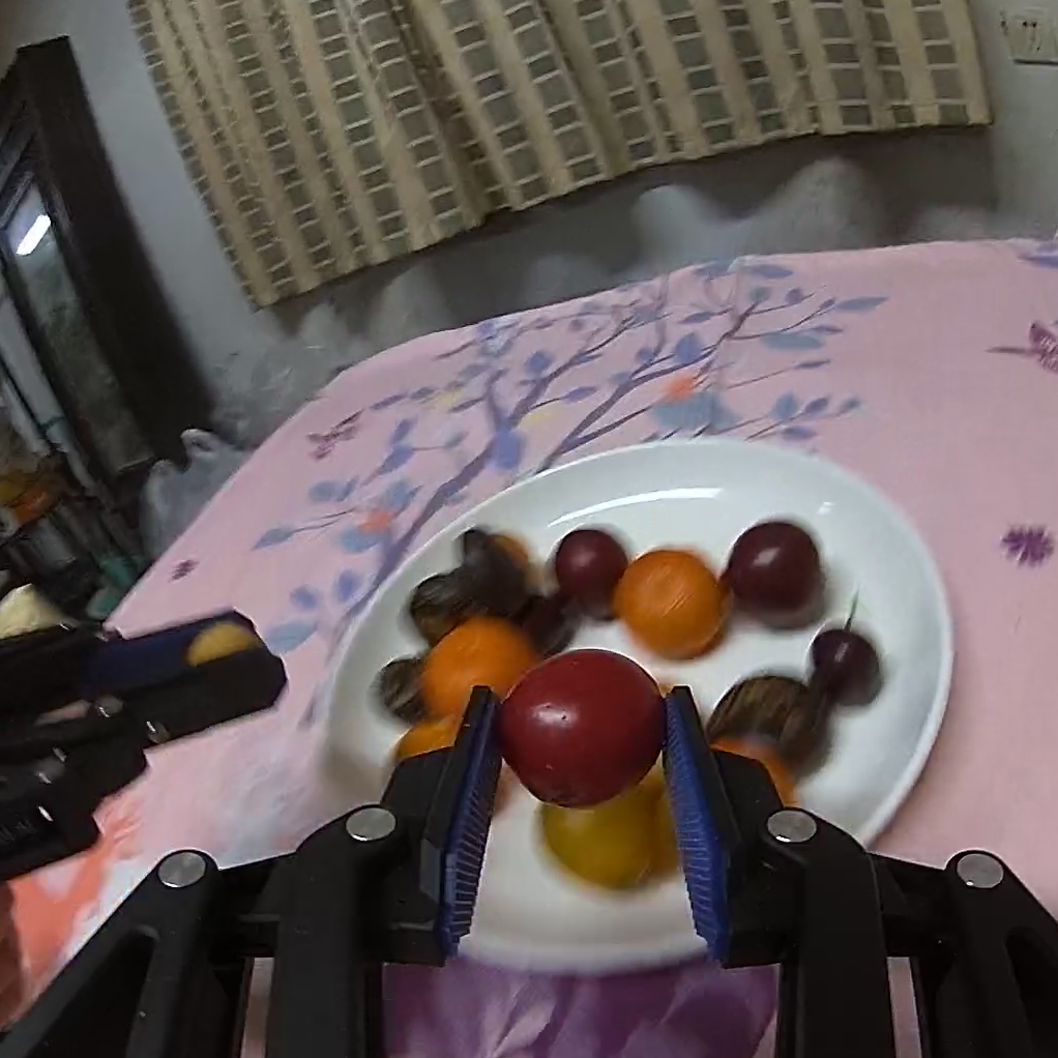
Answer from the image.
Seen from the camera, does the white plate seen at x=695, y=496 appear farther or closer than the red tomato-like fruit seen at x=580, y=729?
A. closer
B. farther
B
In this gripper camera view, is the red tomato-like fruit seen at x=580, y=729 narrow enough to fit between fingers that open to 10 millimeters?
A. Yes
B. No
B
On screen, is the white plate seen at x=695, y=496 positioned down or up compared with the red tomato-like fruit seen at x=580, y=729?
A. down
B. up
B
